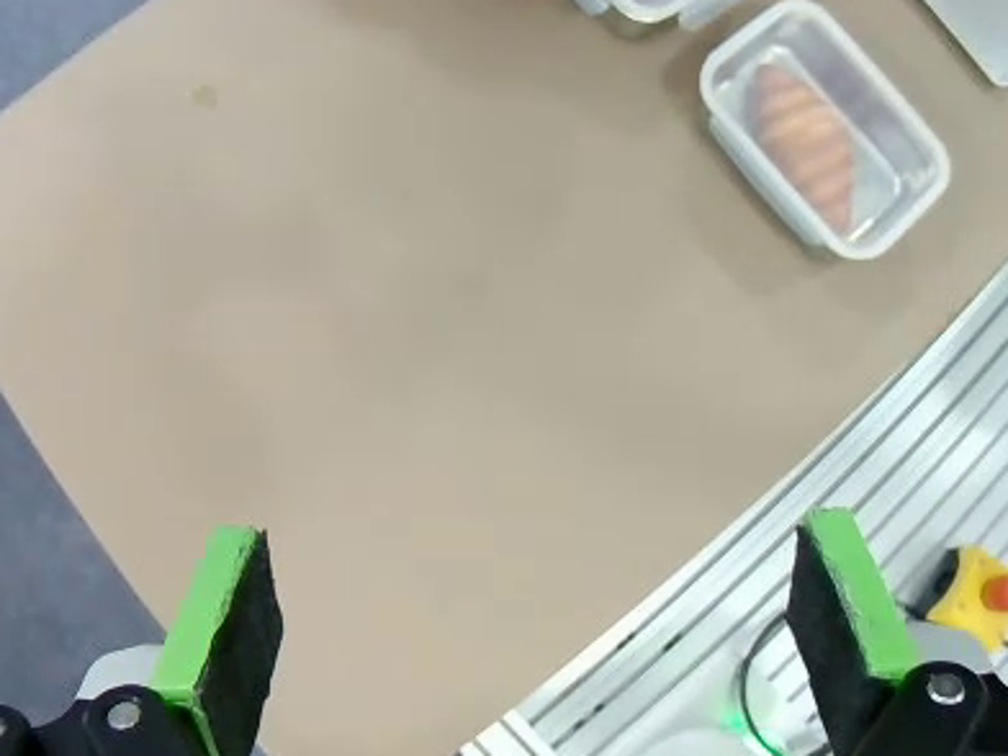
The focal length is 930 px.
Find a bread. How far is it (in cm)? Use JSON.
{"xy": [801, 129], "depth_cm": 69.2}
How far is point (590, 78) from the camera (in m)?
0.710
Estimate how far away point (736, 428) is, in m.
0.670
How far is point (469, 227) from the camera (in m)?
0.676
